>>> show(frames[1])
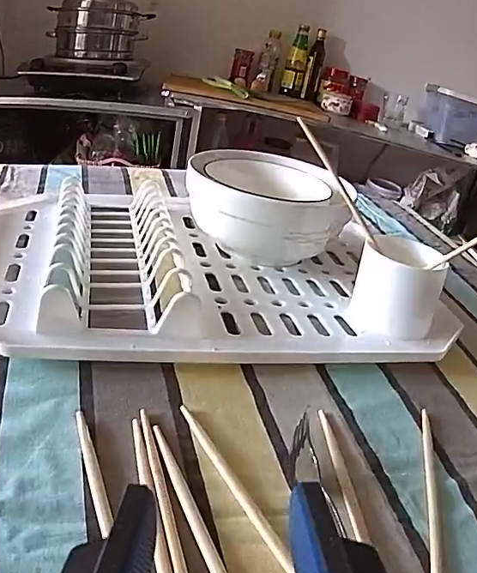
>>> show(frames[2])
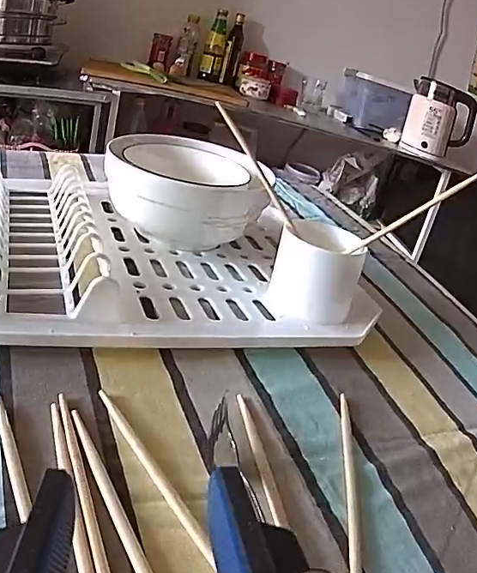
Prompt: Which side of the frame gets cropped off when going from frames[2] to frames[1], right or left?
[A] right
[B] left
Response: A

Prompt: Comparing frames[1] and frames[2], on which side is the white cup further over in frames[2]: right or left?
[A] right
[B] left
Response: B

